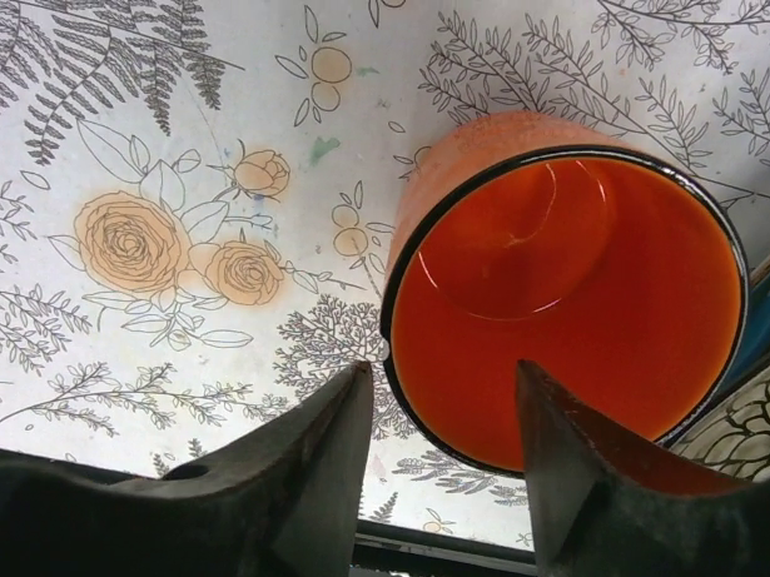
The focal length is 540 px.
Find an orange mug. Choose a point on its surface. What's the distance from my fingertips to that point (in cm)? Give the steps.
Where the fingertips would meet: pixel (442, 373), depth ≈ 14.9 cm
Orange mug: pixel (567, 263), depth ≈ 20.3 cm
Ahead = object depth − fingertip depth = 20.3 − 14.9 = 5.4 cm
Right of the fingertips ≈ 4.6 cm
Down from the fingertips ≈ -3.4 cm
Total distance = √(ahead² + right² + down²) = √(5.4² + 4.6² + (-3.4)²) = 7.9 cm
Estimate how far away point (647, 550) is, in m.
0.053
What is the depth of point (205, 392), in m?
0.228
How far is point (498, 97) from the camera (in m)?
0.183
